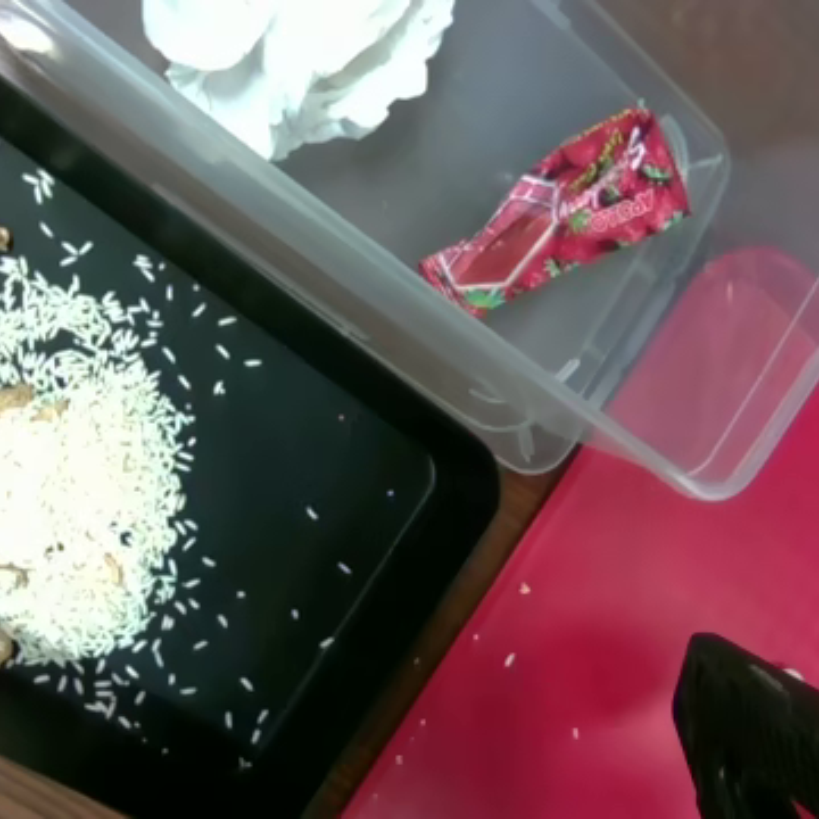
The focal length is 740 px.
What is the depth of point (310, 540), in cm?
31.3
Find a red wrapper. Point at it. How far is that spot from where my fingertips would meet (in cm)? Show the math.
Where the fingertips would meet: at (316, 673), depth ≈ 9.5 cm
Red wrapper: at (599, 196), depth ≈ 31.9 cm
Ahead = object depth - fingertip depth = 31.9 - 9.5 = 22.4 cm
Right of the fingertips ≈ 12.0 cm
Down from the fingertips ≈ -12.7 cm
Straight-line distance = sqrt(ahead^2 + right^2 + down^2) = sqrt(22.4^2 + 12.0^2 + (-12.7)^2) = 28.4 cm
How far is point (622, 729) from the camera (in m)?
0.37
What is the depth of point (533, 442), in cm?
33.4
